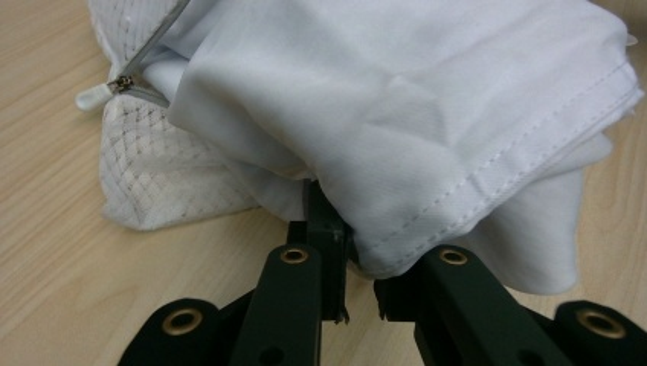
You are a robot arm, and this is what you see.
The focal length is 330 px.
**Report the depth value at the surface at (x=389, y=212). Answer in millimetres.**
73

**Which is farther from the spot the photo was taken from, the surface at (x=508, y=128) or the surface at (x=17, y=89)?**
surface at (x=17, y=89)

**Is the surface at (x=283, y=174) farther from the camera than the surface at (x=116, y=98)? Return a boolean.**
false

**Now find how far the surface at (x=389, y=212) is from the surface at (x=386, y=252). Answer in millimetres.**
9

